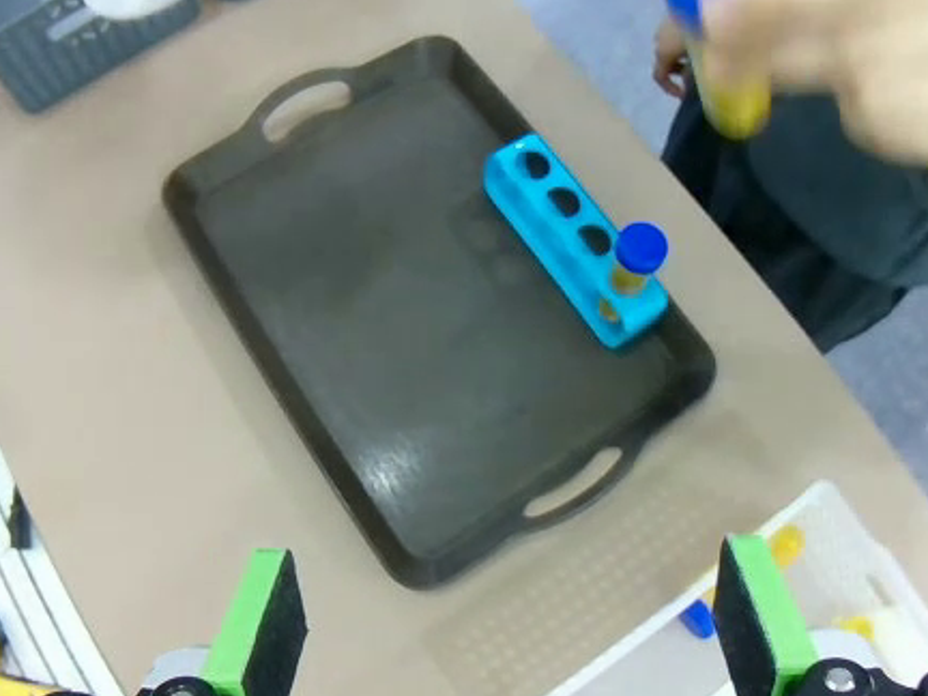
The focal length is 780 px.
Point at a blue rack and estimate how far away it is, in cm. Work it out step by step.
Pixel: (535, 194)
Edges: (503, 149), (643, 329)
Size in the image = sqrt((643 - 503)**2 + (329 - 149)**2) = 228 px
Physical size ~ 17.1 cm
Depth = focal length * physical size / size in the image = 780 * 17.1 / 228 = 58.5 cm
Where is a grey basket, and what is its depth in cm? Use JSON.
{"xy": [46, 50], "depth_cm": 57.7}
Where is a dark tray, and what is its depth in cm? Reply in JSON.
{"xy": [445, 387], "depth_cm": 57.4}
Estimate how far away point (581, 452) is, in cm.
56.4
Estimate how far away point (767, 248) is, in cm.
76.1
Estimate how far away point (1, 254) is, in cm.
58.8
